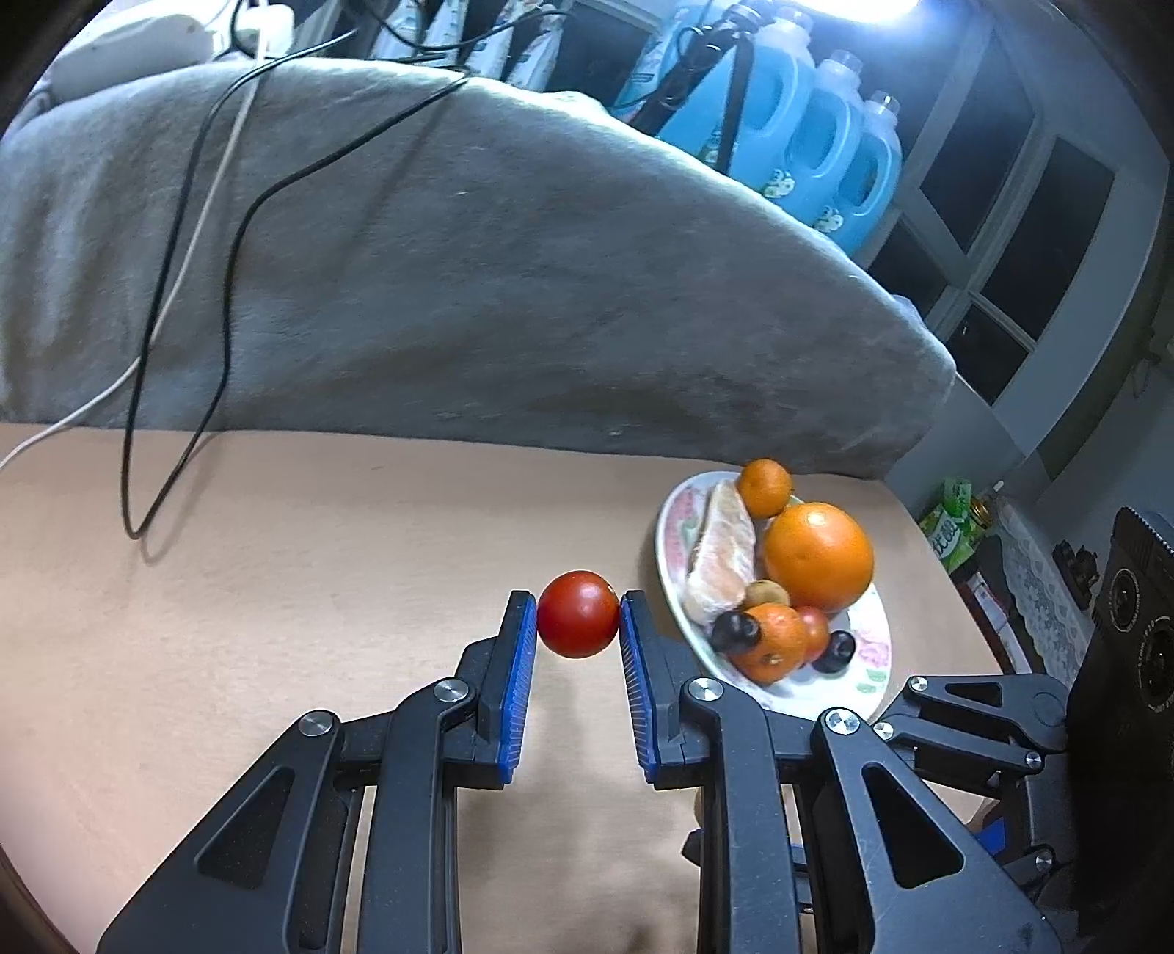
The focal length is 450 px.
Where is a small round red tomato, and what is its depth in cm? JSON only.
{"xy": [578, 613], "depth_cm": 11.9}
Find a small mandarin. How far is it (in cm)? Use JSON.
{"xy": [765, 486], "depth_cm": 25.8}
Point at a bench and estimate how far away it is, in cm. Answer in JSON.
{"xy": [257, 588], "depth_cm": 15.0}
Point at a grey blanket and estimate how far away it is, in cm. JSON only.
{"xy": [478, 294], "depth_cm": 18.9}
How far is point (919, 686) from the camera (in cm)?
10.7
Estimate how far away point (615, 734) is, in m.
0.171
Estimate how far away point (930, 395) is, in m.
0.350
